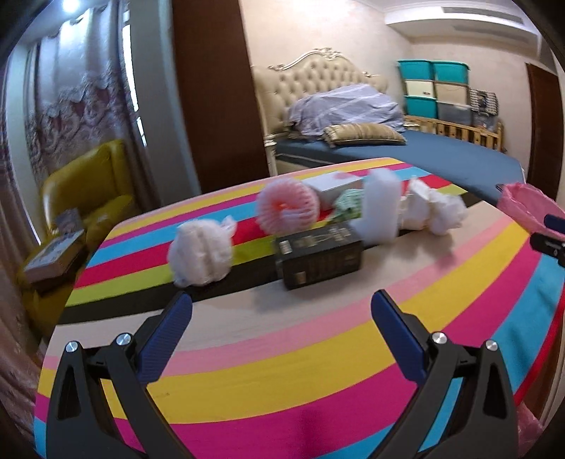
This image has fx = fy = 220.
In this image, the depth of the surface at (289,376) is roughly 13.2 cm.
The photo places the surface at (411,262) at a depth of 20.6 cm.
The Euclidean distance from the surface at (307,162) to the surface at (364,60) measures 206.1 cm.
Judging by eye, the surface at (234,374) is 13.7 cm from the camera.
